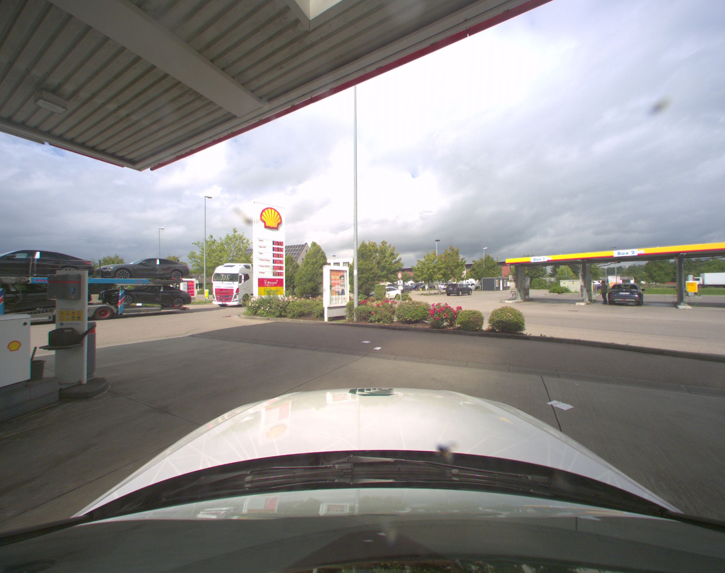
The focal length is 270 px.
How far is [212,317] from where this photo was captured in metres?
16.3

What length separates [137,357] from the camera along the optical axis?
21.3 feet

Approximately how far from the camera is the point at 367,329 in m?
10.2

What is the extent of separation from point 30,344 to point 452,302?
2402 cm

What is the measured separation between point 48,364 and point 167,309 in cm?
1659

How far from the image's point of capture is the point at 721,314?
43.7ft

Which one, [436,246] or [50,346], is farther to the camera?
[436,246]

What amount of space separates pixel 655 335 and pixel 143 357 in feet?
49.6

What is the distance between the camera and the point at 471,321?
8.78m

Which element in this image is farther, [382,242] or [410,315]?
[382,242]

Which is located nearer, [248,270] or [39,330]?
[39,330]

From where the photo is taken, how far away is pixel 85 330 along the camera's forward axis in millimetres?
4233

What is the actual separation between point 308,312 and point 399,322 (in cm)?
532

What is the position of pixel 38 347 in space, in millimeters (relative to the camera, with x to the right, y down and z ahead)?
(-4368, 812, 3596)

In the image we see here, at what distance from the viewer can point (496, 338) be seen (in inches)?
311

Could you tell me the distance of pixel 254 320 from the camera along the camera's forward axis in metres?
14.1

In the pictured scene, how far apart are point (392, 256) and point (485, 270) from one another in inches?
1105

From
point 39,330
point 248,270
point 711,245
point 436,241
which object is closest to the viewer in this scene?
point 39,330

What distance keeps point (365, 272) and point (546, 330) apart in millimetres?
18103

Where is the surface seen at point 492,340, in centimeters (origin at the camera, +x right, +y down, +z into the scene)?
(348, 154, 758)

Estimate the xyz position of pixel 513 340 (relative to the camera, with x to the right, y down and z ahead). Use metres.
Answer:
(4.04, 1.53, 7.49)

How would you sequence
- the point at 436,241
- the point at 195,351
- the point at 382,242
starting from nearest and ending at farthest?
the point at 195,351 < the point at 382,242 < the point at 436,241

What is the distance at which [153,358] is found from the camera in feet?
20.8
